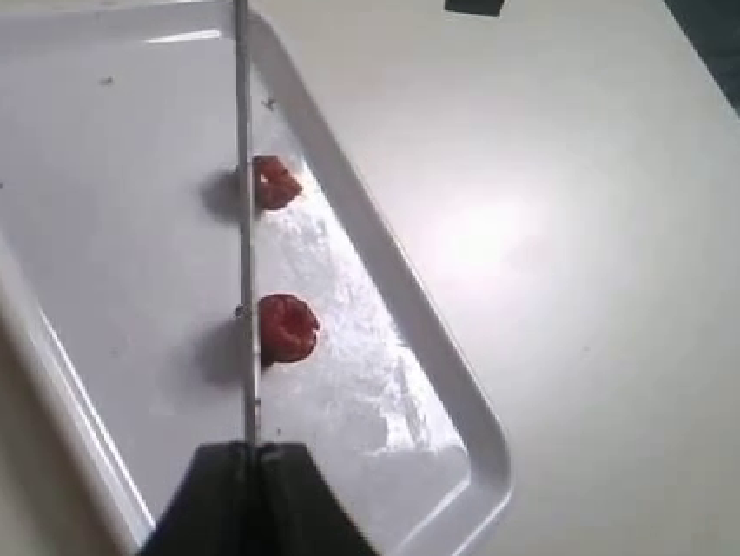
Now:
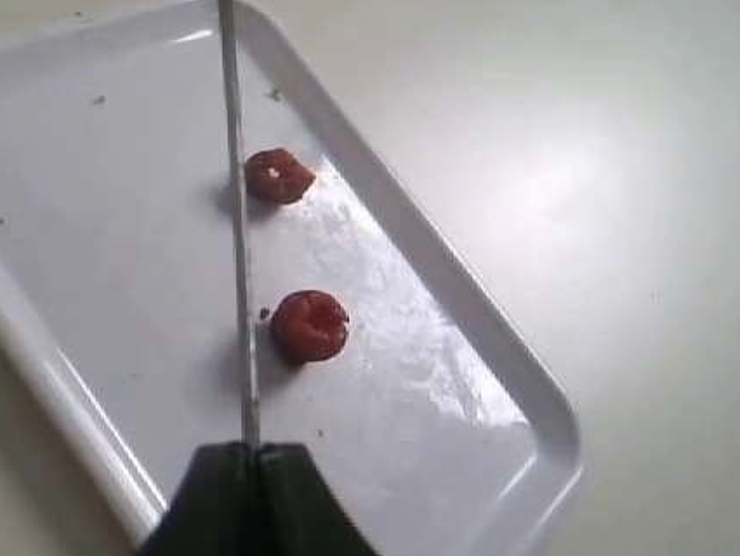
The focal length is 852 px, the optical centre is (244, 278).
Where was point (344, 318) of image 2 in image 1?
[315, 326]
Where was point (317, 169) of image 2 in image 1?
[302, 181]
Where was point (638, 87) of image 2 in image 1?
[593, 151]
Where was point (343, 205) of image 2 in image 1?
[321, 220]
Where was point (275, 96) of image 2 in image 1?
[270, 105]
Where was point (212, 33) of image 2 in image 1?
[223, 35]
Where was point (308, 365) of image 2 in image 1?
[275, 366]
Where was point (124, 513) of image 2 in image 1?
[93, 485]
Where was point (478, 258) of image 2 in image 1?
[437, 287]
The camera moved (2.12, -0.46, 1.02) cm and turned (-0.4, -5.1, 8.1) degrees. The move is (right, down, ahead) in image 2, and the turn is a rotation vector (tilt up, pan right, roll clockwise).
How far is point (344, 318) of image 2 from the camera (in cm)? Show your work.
Same point in image 1: (315, 326)
Lens distortion: small
With the camera's turn undone = (315, 326) rotated by (0.4, 5.1, -8.1) degrees = (398, 305)
Shift in x = 398 − 344 = 54 px
Pixels from centre = 398 − 244 = 154 px
Depth = (focal length × move right − pixels from centre × move ahead) / shift = (852 × 2.12 − 154 × 1.02) / 54 = (1806.24 − 157.08) / 54 = 1649.16 / 54 = 30.5 cm
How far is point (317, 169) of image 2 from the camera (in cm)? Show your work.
Same point in image 1: (302, 181)
Lens distortion: small
With the camera's turn undone = (302, 181) rotated by (0.4, 5.1, -8.1) degrees = (364, 161)
Shift in x = 364 − 317 = 47 px
Pixels from centre = 364 − 244 = 120 px
Depth = (focal length × move right − pixels from centre × move ahead) / shift = (852 × 2.12 − 120 × 1.02) / 47 = (1806.24 − 122.4) / 47 = 1683.84 / 47 = 35.8 cm
